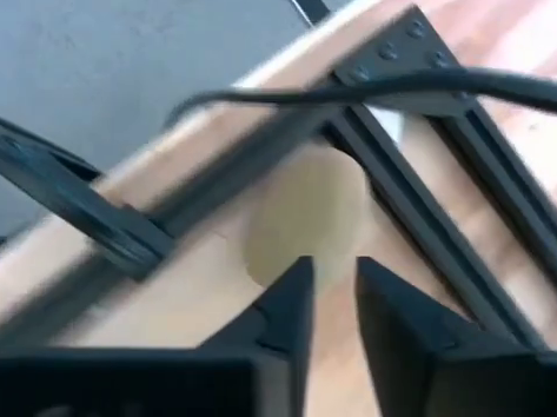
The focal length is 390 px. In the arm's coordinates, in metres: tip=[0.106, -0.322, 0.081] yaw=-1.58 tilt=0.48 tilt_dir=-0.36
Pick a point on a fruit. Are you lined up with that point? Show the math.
Fruit: pixel (299, 223)
Where the gripper would land: (289, 257)
Offset right in the image: about 0.001 m
Offset up in the image: about 0.017 m
Image right, in the arm's axes = (cos(yaw), sin(yaw)) = (cos(-1.58), sin(-1.58)) = (-0.009, -1.000)
Image up, in the arm's axes = (-sin(yaw), cos(yaw)) = (1.000, -0.009)
Move = offset right * image right + offset up * image up = 0.001 * (-0.009, -1.000) + 0.017 * (1.000, -0.009) = (0.017, -0.001) m
New position = tip + move = (0.106, -0.322) + (0.017, -0.001) = (0.123, -0.323) m
Distance to move = sqrt(0.017^2 + (-0.001)^2) = 0.017 m
Lined up (within 0.02 m)? 0.017 < 0.02, so yes
